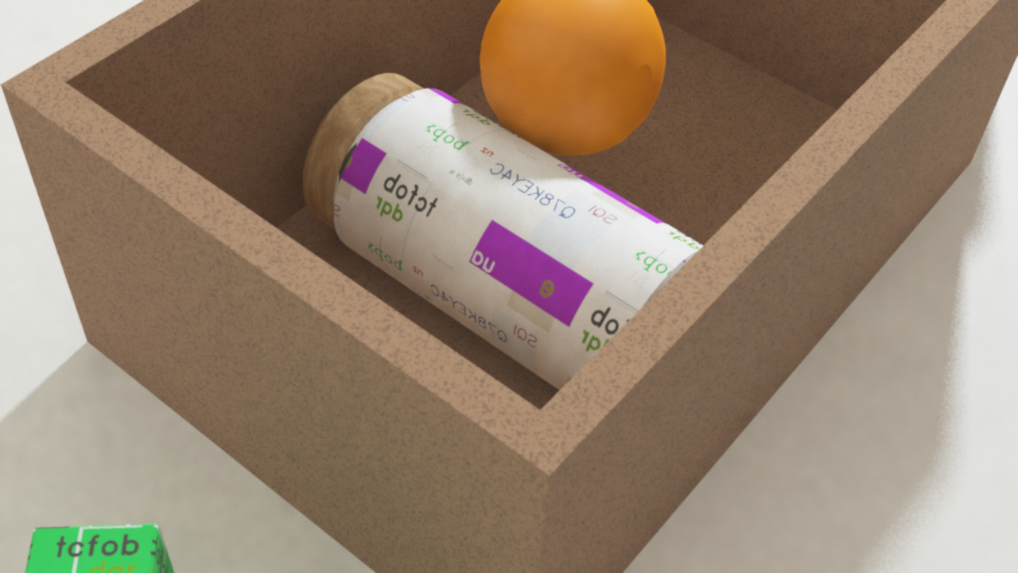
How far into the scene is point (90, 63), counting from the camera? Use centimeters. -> 37.7cm.
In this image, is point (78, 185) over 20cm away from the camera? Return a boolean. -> True
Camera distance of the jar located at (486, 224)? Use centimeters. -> 42.0cm.
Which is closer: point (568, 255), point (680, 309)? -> Point (680, 309).
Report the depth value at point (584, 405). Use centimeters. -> 30.6cm.
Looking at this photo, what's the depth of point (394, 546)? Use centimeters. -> 38.3cm.
